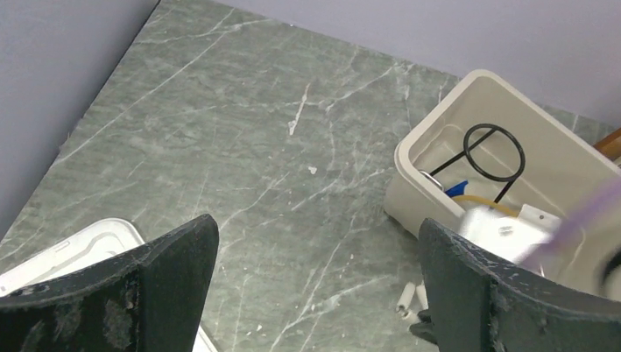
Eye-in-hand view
Comparing the point at <110, 306> with the tub located at <479, 80>, the object at greater depth is the tub located at <479, 80>.
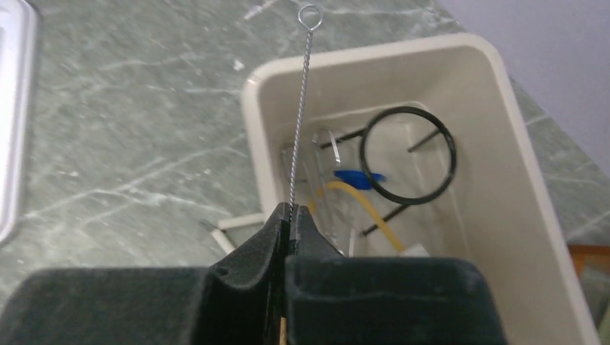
Comparing the lid located at <2, 127> with the tub located at <374, 59>, the object at greater depth is the lid.
